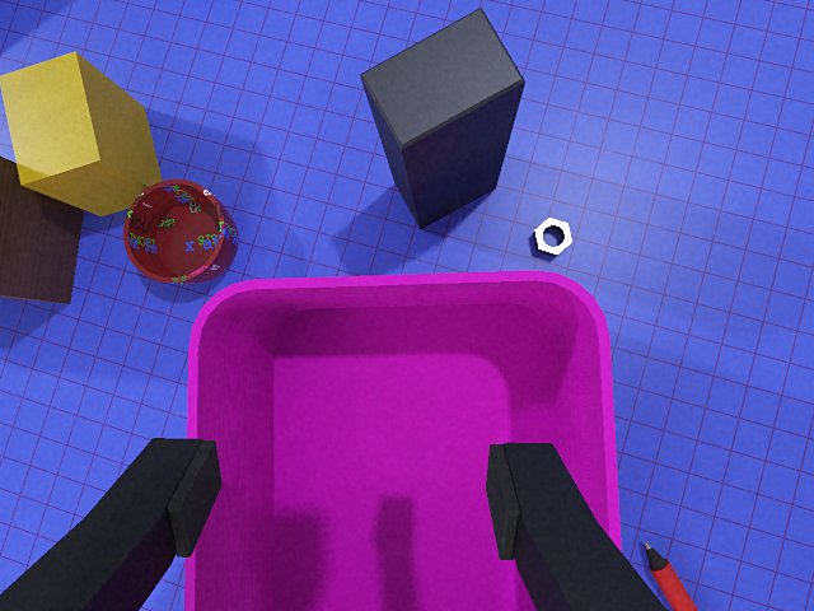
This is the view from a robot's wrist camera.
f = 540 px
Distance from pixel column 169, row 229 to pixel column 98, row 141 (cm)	4.4 cm
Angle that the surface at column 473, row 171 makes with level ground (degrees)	90 degrees
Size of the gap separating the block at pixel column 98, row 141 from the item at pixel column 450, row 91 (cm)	9.7 cm
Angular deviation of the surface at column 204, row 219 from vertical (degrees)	90 degrees
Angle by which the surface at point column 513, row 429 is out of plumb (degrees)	90 degrees
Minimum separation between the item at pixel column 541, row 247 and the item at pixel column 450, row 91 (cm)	2.3 cm
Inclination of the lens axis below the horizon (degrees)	83 degrees
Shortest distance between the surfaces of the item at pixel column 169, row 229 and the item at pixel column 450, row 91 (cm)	6.5 cm
